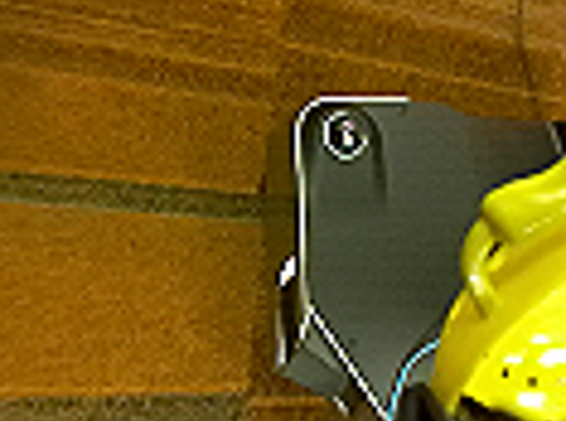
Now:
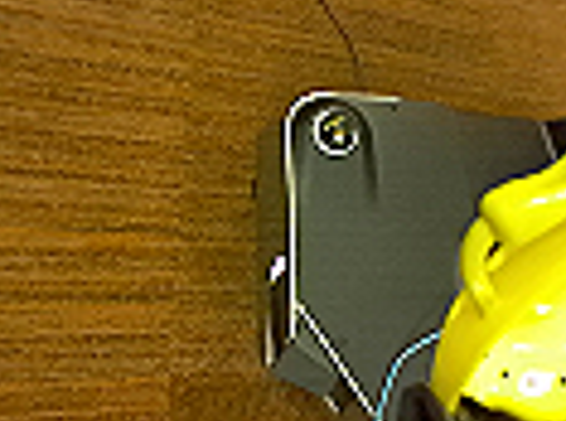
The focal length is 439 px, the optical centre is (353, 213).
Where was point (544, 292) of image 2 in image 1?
moved
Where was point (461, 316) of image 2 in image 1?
on the gripper
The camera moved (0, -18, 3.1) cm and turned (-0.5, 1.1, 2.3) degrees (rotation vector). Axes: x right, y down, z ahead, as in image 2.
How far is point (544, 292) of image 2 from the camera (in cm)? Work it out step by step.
Match in image 1: it moved, so can't triangulate
Estimated depth ≈ 12.6 cm
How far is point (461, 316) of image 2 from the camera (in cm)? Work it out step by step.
Match in image 1: it moves with the camera, so can't triangulate
Estimated depth ≈ 13.9 cm
